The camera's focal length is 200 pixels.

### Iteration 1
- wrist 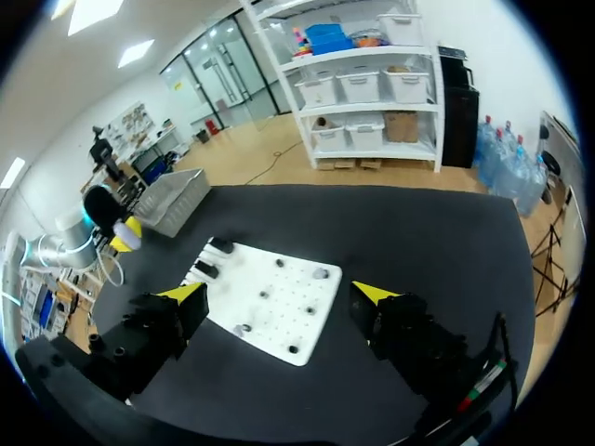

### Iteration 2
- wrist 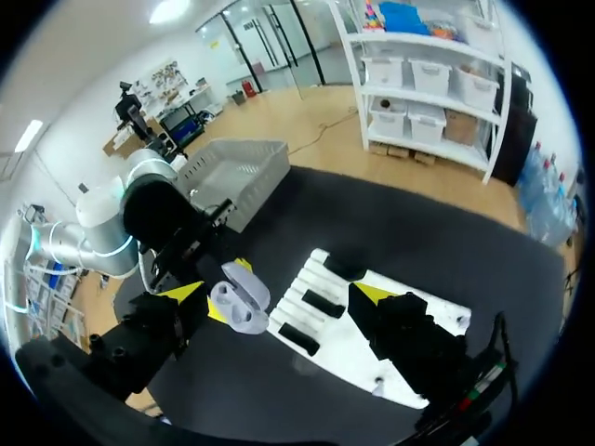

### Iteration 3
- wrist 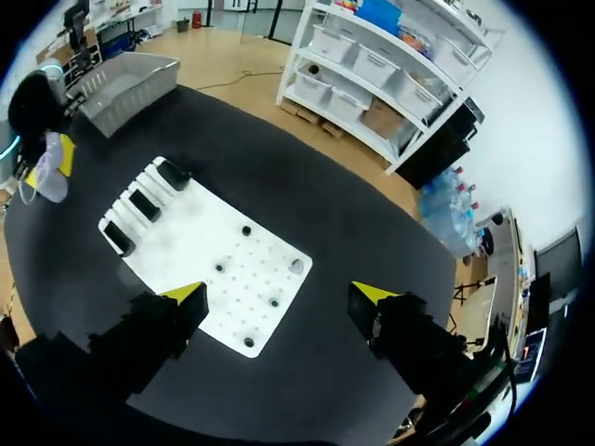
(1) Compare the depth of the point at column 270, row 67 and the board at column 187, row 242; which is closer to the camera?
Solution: board at column 187, row 242
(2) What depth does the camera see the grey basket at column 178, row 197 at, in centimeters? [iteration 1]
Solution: 50.2
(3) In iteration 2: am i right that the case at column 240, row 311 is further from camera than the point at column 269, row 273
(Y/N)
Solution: N.
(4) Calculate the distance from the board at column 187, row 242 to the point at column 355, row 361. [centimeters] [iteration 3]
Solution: 29.7
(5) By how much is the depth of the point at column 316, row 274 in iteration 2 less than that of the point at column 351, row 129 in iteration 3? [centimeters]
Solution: 109.1
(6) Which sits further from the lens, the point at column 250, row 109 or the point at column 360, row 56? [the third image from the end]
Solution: point at column 250, row 109
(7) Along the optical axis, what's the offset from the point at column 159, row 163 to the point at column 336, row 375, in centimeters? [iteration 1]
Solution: -311.4
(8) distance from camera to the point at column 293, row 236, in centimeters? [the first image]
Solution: 36.5
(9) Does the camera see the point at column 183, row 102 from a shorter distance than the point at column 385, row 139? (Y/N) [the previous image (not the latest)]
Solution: N.
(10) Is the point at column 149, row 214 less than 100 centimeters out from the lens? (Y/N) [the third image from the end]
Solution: Y.
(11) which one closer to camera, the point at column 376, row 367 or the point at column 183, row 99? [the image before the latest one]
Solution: point at column 376, row 367
